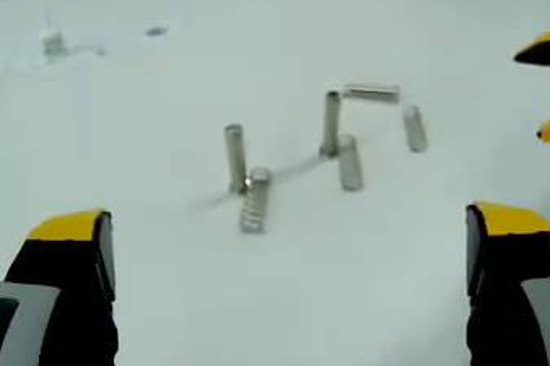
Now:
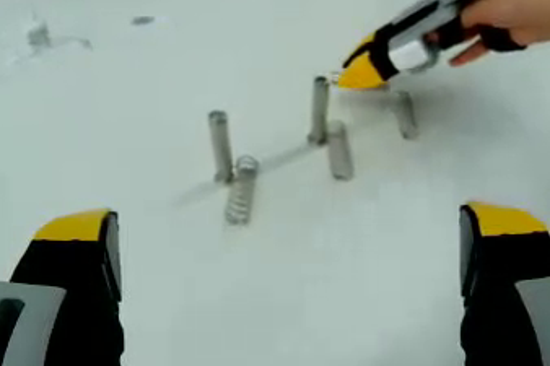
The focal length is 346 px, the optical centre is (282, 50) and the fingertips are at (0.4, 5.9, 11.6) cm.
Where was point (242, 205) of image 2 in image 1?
[255, 214]
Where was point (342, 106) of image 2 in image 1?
[353, 120]
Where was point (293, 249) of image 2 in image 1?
[305, 257]
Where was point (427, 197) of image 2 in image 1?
[434, 208]
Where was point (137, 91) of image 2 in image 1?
[151, 102]
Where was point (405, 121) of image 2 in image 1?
[415, 134]
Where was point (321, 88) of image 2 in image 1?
[333, 102]
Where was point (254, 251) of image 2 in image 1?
[266, 259]
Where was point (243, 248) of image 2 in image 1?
[255, 256]
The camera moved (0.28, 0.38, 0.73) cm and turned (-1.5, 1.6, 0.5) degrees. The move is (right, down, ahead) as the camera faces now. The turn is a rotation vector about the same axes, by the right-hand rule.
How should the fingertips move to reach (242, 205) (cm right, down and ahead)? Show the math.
In image 1: (255, 214)
Lens distortion: too large to triangulate
Estimated depth ~ 21.3 cm
Right of the camera ~ -2.7 cm
Down from the camera ~ 10.3 cm
From the fingertips = (right, down, depth) - fingertips = (-2.7, 10.3, 21.3) - (0.4, 5.9, 11.6) = (-3.1, 4.4, 9.7) cm
Is that point where the fingertips would close? no
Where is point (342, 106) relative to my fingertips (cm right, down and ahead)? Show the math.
In image 1: (353, 120)
Lens distortion: small
With the camera's turn undone = (353, 120) rotated by (1.5, -1.6, -0.5) degrees = (343, 110)
Shift in y = 110 - 106 = 4 px, too small to triangulate
Estimated depth ~ 31.6 cm
Right of the camera = (x - centre x) * depth / focal length = (342 - 282) * 31.6 / 346 = 5.5 cm
Down from the camera = (y - centre y) * depth / focal length = (106 - 50) * 31.6 / 346 = 5.1 cm
From the fingertips = (right, down, depth) - fingertips = (5.5, 5.1, 31.6) - (0.4, 5.9, 11.6) = (5.1, -0.8, 20.0) cm
Is that point where the fingertips would close? no
